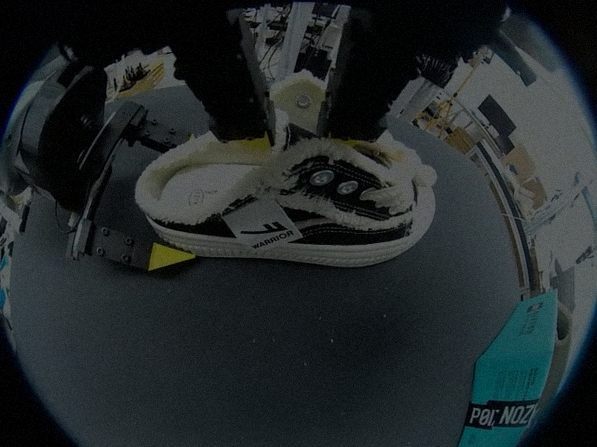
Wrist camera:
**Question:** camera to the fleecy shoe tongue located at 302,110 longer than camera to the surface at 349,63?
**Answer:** yes

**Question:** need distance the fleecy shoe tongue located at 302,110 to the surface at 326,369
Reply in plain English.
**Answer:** The vector from the fleecy shoe tongue located at 302,110 to the surface at 326,369 has a length of 18.7 centimetres.

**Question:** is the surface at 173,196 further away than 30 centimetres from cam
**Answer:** no

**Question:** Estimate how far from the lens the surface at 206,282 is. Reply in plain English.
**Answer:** Looking through the camera, the surface at 206,282 is about 13.3 centimetres away.

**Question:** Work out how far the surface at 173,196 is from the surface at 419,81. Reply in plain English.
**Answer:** Measured point to point, the surface at 173,196 and the surface at 419,81 are 196.5 centimetres apart.

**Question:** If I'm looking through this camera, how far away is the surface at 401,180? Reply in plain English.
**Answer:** Relative to the camera, the surface at 401,180 sits at a depth of 10.8 centimetres.

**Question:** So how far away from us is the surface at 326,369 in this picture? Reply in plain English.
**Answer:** From the lens, the surface at 326,369 is about 12.4 centimetres away.

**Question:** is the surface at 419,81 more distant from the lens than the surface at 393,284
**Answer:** yes

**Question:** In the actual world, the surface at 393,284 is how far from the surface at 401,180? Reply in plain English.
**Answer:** The distance of the surface at 393,284 from the surface at 401,180 is about 10.6 centimetres.

